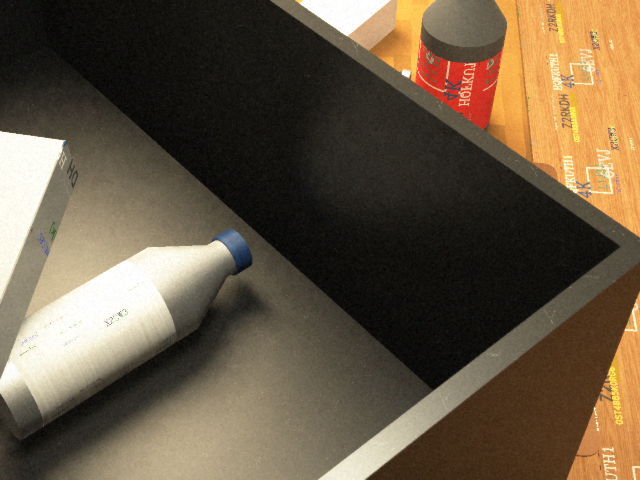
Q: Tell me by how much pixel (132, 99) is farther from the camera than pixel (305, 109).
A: approximately 20.3cm
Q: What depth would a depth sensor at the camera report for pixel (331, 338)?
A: approximately 69.3cm
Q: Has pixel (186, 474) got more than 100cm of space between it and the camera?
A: nope
